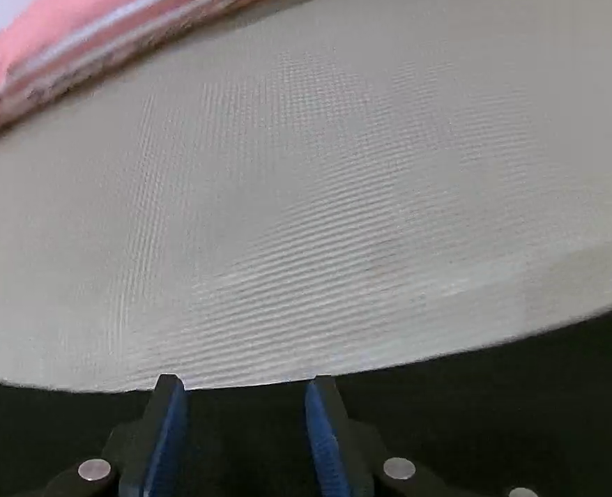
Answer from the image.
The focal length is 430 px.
I'm wondering how far the point at (544, 258) is from the point at (545, 467). (in cm) Number only. -> 7
Depth reading at the point at (40, 469) in cm? Number only. -> 14
What's the camera's distance to the tan woven mat at (318, 194) in cm? Number only. -> 19
Quick one: depth of the point at (177, 121) in cm? Number only. -> 25
What depth would a depth sensor at the camera report for the point at (401, 120) in cm? Number only. -> 20
I want the one farther from the camera, the point at (545, 467) or the point at (114, 359). -> point at (114, 359)
